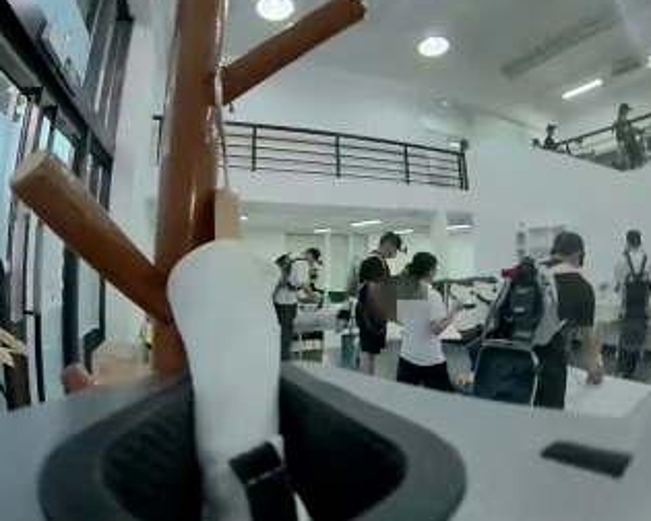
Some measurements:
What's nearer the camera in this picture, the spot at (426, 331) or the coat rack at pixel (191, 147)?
the coat rack at pixel (191, 147)
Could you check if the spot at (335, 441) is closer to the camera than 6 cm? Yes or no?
no
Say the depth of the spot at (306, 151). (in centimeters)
491.0 cm
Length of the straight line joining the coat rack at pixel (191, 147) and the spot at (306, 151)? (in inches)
200.0 in
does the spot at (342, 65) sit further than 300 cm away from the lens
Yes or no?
yes
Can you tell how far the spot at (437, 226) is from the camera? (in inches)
238.4 in
